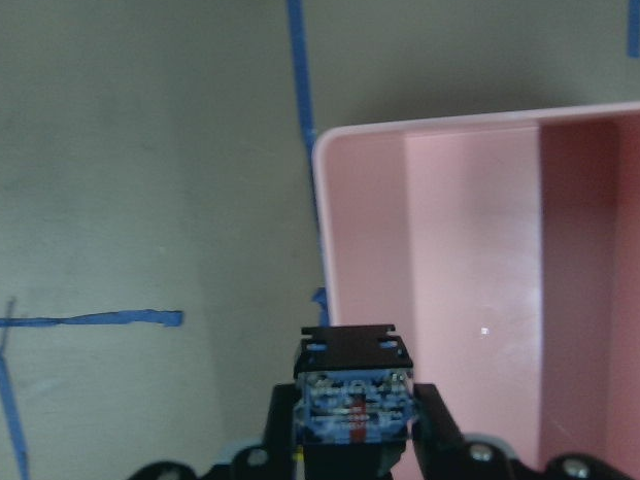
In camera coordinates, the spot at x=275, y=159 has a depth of 13 in.
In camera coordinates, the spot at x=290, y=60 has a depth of 12 in.
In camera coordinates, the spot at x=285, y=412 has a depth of 5 in.
